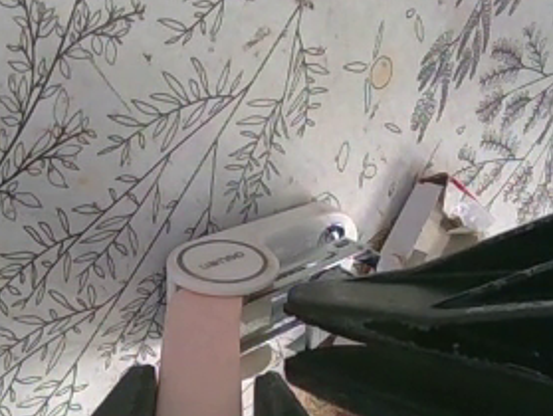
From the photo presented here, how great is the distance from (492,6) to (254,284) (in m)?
0.14

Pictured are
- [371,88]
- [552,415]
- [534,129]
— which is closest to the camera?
[552,415]

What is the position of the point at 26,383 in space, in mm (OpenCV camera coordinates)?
(-56, 39, 166)

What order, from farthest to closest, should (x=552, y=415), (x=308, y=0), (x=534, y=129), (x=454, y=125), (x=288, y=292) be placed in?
(x=534, y=129)
(x=454, y=125)
(x=308, y=0)
(x=288, y=292)
(x=552, y=415)

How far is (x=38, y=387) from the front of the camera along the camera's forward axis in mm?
169

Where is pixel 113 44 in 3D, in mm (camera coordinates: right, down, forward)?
(-34, -34, 161)

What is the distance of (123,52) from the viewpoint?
0.535 ft

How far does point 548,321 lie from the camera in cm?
12.3

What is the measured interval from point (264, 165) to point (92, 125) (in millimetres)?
53

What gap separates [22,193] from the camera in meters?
0.15

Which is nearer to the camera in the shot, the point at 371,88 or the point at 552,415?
the point at 552,415

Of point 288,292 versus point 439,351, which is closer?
point 439,351

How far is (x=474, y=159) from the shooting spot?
27.1 centimetres

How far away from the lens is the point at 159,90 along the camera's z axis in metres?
0.17

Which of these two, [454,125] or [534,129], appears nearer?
[454,125]

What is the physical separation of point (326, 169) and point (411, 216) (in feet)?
0.13

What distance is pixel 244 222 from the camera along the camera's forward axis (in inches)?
7.93

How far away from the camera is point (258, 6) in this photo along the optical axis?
186 millimetres

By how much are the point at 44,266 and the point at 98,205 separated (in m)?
0.02

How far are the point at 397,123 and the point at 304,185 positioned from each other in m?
0.04

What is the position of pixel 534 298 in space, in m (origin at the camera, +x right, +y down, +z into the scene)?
(0.049, 0.017, 0.149)

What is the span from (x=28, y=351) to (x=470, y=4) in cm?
16.7

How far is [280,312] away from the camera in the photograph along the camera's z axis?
18.3 cm
